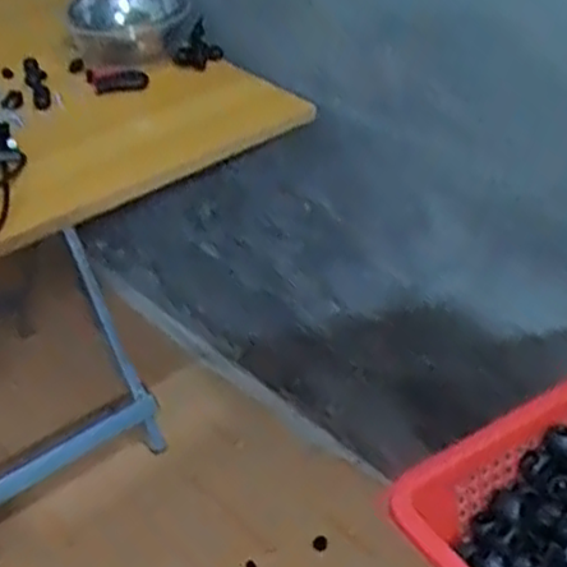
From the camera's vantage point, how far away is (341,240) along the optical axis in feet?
3.474

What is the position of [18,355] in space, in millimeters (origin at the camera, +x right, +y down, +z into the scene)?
(-423, 115, 1376)

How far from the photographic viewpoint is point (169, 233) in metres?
1.359

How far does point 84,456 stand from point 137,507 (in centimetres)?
9.6

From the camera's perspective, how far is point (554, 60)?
2.478 feet

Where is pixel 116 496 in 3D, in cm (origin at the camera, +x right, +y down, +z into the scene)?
(-21.3, 27.2, 110.2)

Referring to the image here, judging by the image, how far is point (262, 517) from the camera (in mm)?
1071

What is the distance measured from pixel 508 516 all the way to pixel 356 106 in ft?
2.005

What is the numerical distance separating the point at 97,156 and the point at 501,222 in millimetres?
394

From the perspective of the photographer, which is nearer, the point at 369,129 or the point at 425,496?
the point at 425,496

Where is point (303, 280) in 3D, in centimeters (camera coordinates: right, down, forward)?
(2.6, -0.4, 115.1)

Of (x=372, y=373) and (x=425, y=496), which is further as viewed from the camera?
(x=372, y=373)

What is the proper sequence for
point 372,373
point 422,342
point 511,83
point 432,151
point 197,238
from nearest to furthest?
point 511,83 → point 432,151 → point 422,342 → point 372,373 → point 197,238

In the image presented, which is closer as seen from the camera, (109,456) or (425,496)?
(425,496)

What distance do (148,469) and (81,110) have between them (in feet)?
1.550

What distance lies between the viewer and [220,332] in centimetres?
142.0

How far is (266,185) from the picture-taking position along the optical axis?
1105mm

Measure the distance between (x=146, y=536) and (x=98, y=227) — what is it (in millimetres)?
583

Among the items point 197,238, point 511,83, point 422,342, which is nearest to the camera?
point 511,83

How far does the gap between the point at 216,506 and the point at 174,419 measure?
166 mm

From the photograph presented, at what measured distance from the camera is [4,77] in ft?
3.304

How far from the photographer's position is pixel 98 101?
96.7 centimetres

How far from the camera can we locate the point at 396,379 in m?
1.041
